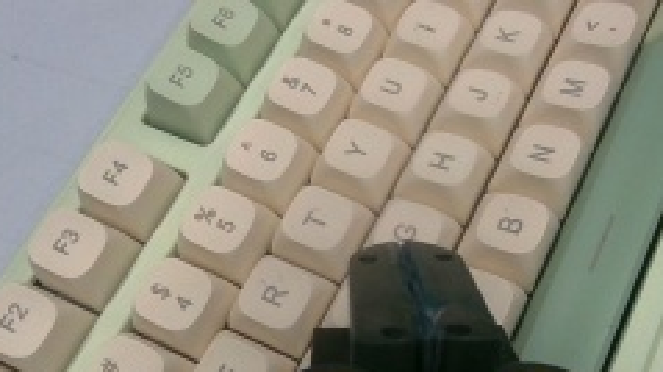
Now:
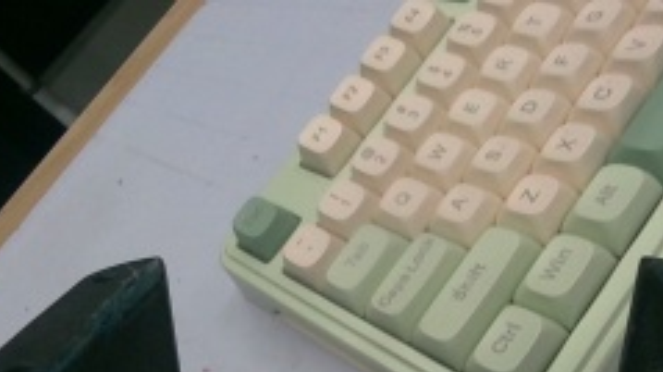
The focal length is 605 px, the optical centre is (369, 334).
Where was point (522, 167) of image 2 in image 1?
out of view
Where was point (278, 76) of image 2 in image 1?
out of view
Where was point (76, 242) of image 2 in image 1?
out of view
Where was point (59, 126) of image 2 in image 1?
out of view
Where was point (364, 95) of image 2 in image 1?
[41, 325]
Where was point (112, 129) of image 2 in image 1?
out of view
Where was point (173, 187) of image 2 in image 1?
out of view
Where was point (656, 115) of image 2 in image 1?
out of view
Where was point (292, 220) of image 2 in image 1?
out of view
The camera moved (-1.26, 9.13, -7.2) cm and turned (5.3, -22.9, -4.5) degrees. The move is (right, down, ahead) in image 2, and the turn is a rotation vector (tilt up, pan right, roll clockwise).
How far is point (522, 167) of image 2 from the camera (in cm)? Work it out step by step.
Match in image 1: out of view, so can't triangulate
Depth ≈ 17.6 cm
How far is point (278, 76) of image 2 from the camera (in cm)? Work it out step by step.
Match in image 1: out of view, so can't triangulate
Depth ≈ 32.2 cm
